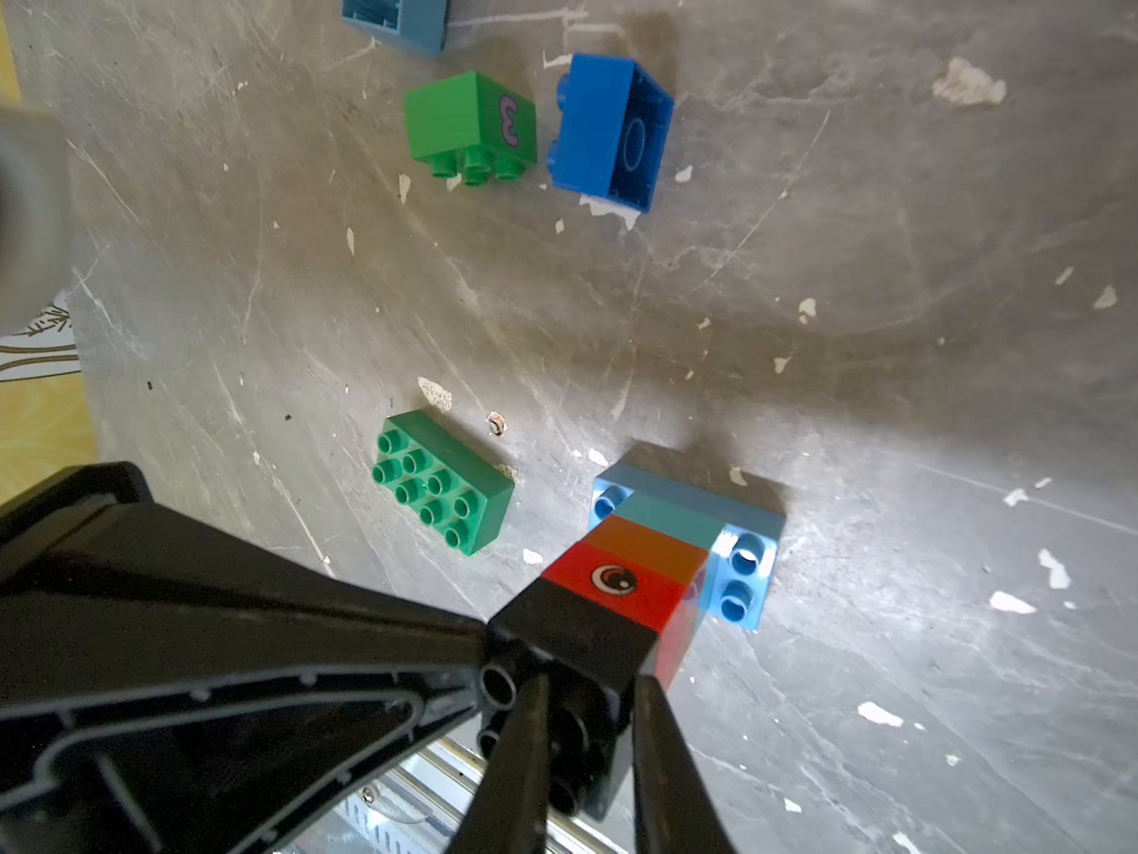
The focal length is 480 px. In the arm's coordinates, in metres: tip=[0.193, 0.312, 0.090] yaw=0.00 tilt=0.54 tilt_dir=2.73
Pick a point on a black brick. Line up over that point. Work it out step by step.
Black brick: pixel (577, 636)
Where the gripper would land: (585, 704)
Error right in the image ≈ -0.001 m
Error up in the image ≈ 0.015 m
Image right, in the arm's axes = (cos(yaw), sin(yaw)) = (cos(0.00), sin(0.00)) = (1.000, 0.000)
Image up, in the arm's axes = (-sin(yaw), cos(yaw)) = (0.000, 1.000)
Move = error right × image right + error up × image up = -0.001 × (1.000, 0.000) + 0.015 × (0.000, 1.000) = (-0.001, 0.015) m
Goal = tip + move = (0.193, 0.312) + (-0.001, 0.015) = (0.192, 0.327) m
Distance to move = √((-0.001)² + 0.015²) = 0.015 m
Lined up before moving (within 0.02 m)? 0.015 < 0.02, so yes
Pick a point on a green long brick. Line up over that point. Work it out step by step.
Green long brick: pixel (441, 480)
Where the gripper would land: (585, 704)
Error right in the image ≈ -0.102 m
Error up in the image ≈ 0.004 m
Image right, in the arm's axes = (cos(yaw), sin(yaw)) = (cos(0.00), sin(0.00)) = (1.000, 0.000)
Image up, in the arm's axes = (-sin(yaw), cos(yaw)) = (0.000, 1.000)
Move = error right × image right + error up × image up = -0.102 × (1.000, 0.000) + 0.004 × (0.000, 1.000) = (-0.102, 0.004) m
Goal = tip + move = (0.193, 0.312) + (-0.102, 0.004) = (0.091, 0.316) m
Distance to move = √((-0.102)² + 0.004²) = 0.102 m
Lined up before moving (within 0.02 m)? 0.102 ≥ 0.02, so no
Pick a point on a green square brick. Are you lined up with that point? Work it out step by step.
Green square brick: pixel (469, 125)
Where the gripper would land: (585, 704)
Error right in the image ≈ -0.071 m
Error up in the image ≈ 0.118 m
Image right, in the arm's axes = (cos(yaw), sin(yaw)) = (cos(0.00), sin(0.00)) = (1.000, 0.000)
Image up, in the arm's axes = (-sin(yaw), cos(yaw)) = (0.000, 1.000)
Move = error right × image right + error up × image up = -0.071 × (1.000, 0.000) + 0.118 × (0.000, 1.000) = (-0.071, 0.118) m
Goal = tip + move = (0.193, 0.312) + (-0.071, 0.118) = (0.122, 0.430) m
Distance to move = √((-0.071)² + 0.118²) = 0.138 m
Lined up (within 0.02 m)? 0.138 ≥ 0.02, so no
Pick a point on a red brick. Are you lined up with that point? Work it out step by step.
Red brick: pixel (616, 586)
Where the gripper would land: (585, 704)
Error right in the image ≈ -0.002 m
Error up in the image ≈ 0.014 m
Image right, in the arm's axes = (cos(yaw), sin(yaw)) = (cos(0.00), sin(0.00)) = (1.000, 0.000)
Image up, in the arm's axes = (-sin(yaw), cos(yaw)) = (0.000, 1.000)
Move = error right × image right + error up × image up = -0.002 × (1.000, 0.000) + 0.014 × (0.000, 1.000) = (-0.002, 0.014) m
Goal = tip + move = (0.193, 0.312) + (-0.002, 0.014) = (0.191, 0.326) m
Distance to move = √((-0.002)² + 0.014²) = 0.014 m
Lined up (within 0.02 m)? 0.014 < 0.02, so yes
